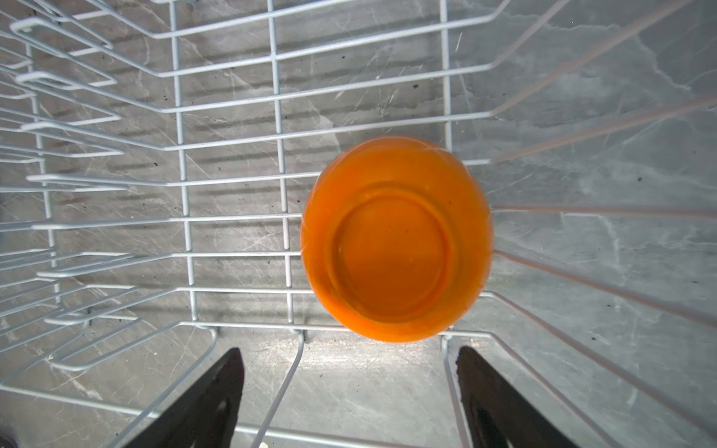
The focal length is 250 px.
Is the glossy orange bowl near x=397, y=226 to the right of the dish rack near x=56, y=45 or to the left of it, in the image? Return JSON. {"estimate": "right"}
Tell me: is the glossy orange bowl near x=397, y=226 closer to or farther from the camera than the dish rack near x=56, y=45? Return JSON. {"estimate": "closer"}
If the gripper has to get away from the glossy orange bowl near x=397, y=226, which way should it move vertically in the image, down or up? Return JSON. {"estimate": "down"}
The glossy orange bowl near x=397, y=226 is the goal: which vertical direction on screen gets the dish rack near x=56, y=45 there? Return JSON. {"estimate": "down"}
